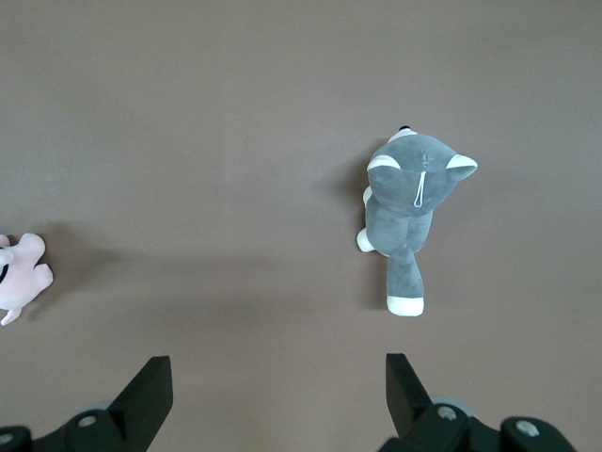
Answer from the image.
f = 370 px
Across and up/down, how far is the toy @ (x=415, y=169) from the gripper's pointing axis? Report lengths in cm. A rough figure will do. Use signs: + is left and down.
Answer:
-16, -10
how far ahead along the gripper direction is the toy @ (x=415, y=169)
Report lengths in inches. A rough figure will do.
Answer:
12
